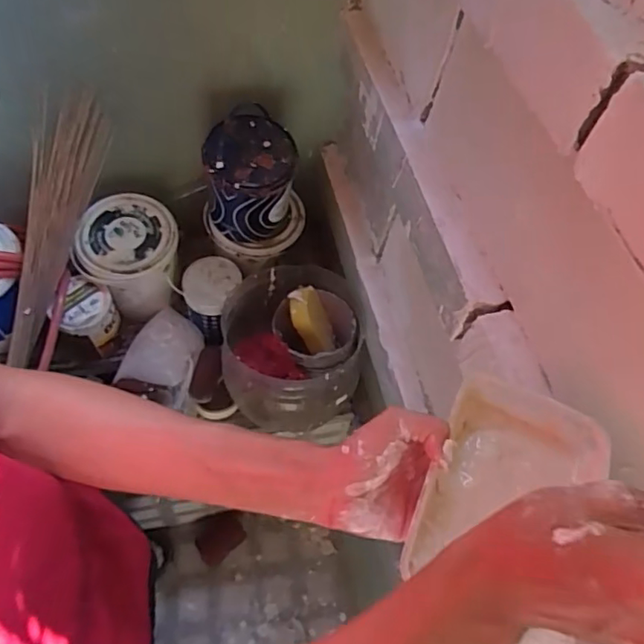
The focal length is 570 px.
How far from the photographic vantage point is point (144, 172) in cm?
100.8

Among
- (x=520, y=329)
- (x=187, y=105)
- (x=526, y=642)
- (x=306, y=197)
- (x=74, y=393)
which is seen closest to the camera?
(x=526, y=642)

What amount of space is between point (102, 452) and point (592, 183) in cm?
39.2

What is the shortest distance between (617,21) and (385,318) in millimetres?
552

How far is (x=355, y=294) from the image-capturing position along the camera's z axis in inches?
37.68

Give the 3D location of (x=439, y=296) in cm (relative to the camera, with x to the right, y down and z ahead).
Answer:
(13.6, -3.0, 66.5)

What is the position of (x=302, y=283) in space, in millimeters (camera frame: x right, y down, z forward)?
(-35, -68, 995)

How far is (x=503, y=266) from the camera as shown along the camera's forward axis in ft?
1.991

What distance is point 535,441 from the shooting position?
1.494 feet

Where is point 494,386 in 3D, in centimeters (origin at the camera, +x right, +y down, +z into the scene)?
(13.4, 4.9, 45.4)

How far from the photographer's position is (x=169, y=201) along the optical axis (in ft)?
3.515

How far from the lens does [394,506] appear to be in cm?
43.7

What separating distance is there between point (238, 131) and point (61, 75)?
28.4cm

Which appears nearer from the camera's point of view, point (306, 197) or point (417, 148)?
point (417, 148)

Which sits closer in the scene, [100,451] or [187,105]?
[100,451]

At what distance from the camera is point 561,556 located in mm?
265

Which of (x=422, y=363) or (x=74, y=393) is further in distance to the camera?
(x=422, y=363)

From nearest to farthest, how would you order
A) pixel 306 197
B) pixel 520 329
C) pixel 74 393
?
pixel 74 393 → pixel 520 329 → pixel 306 197

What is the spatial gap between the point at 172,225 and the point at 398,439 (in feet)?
2.462

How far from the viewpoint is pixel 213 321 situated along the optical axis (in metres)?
1.054

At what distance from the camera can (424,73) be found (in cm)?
83.8

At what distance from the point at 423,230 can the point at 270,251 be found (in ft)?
1.390

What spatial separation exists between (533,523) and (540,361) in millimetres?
309
